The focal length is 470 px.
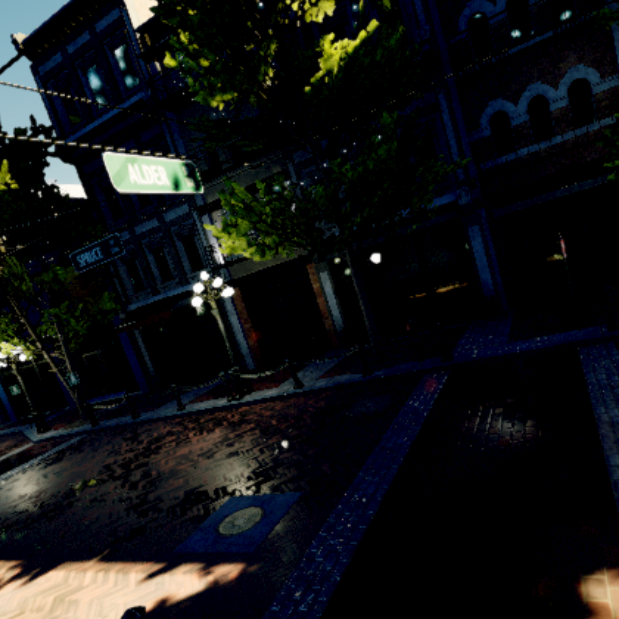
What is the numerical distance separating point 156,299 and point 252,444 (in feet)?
37.8

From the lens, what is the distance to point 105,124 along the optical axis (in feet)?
61.3

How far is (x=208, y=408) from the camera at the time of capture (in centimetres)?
1344

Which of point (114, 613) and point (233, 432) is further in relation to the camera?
point (233, 432)

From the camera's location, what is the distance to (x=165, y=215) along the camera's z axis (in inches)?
735

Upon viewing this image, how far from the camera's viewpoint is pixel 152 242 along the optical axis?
19.3m

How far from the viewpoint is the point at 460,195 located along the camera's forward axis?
13.2 metres

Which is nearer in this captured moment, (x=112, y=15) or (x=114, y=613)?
(x=114, y=613)

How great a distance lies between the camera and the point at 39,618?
549 centimetres

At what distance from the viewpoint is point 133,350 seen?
20435 millimetres

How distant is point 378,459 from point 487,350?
188 inches

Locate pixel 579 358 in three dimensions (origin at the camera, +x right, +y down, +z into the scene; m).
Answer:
(4.96, 0.93, 8.35)

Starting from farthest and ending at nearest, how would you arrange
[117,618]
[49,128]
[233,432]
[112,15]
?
1. [49,128]
2. [112,15]
3. [233,432]
4. [117,618]

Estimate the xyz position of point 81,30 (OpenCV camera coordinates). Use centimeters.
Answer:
(-809, -985, 1848)

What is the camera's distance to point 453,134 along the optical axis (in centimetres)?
1337

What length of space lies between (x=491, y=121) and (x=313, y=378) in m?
8.66

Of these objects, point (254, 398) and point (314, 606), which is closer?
point (314, 606)

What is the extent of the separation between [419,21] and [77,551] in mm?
14406

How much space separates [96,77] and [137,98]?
2425mm

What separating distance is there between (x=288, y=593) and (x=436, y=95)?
12.9m

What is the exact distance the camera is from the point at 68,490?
10.4 meters

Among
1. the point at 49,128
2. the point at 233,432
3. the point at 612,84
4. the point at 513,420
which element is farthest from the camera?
the point at 49,128

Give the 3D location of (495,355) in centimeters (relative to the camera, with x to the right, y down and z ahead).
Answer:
(394, 102, 969)
